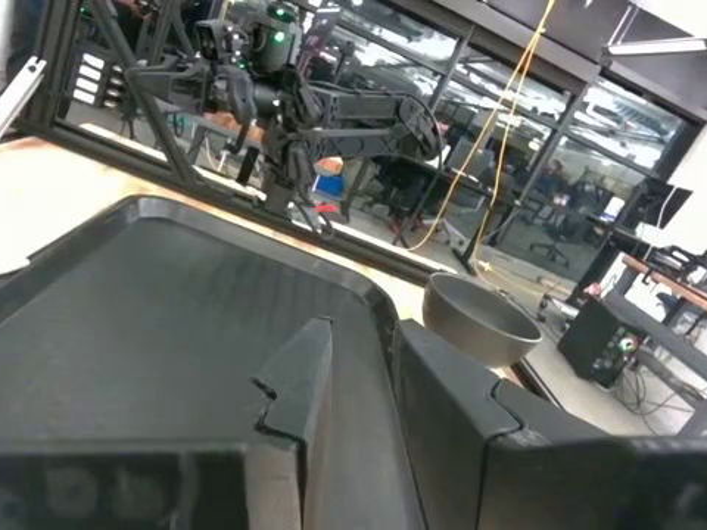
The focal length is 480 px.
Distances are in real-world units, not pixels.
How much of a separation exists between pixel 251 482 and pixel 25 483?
1.6 cm

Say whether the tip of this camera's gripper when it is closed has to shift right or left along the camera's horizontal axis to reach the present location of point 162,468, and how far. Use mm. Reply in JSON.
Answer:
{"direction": "left", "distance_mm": 18}

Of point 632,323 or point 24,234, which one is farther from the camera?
point 632,323

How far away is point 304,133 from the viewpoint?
26.72 inches

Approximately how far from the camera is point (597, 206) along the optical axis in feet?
14.85

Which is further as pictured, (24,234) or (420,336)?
(24,234)

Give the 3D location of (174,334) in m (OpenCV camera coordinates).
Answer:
(-0.151, 0.059, 0.398)

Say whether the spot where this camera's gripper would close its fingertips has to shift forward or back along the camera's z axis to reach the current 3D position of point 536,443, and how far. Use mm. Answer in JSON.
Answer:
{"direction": "back", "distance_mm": 52}

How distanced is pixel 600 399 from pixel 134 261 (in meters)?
3.38

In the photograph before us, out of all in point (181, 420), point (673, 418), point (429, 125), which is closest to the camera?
point (181, 420)

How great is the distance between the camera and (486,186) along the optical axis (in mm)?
4592

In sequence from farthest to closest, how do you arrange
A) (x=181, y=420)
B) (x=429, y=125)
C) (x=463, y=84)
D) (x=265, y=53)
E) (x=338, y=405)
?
(x=463, y=84), (x=429, y=125), (x=265, y=53), (x=338, y=405), (x=181, y=420)

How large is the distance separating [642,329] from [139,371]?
3.60m

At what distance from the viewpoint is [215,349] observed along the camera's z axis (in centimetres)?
40.6

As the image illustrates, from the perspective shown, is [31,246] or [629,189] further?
[629,189]

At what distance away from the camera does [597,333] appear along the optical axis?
3.43 metres

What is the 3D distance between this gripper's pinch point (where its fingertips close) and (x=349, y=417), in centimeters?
31.2

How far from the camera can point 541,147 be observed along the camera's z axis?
4.45 metres

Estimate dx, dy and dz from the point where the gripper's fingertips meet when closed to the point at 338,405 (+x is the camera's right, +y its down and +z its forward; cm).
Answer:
(-1.8, 10.1, 30.0)

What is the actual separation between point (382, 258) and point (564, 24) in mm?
4241

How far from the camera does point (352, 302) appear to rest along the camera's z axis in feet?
2.07

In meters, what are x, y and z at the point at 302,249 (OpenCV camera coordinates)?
(-0.072, -0.022, 0.675)

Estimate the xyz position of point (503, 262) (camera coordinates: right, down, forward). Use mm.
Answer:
(1434, -22, 4738)

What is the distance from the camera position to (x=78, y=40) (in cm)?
66.5

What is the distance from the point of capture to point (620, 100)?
168.31 inches

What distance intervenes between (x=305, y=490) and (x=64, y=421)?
10.74 inches

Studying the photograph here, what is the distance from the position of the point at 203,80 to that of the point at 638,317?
11.662 feet
